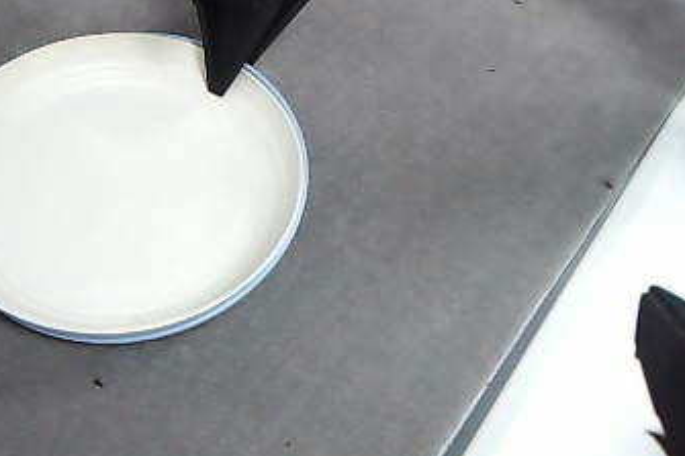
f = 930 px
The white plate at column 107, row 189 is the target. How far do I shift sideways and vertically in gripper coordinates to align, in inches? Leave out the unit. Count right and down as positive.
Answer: [-4.4, 6.6]
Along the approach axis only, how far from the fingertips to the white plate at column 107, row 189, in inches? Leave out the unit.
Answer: 14.8
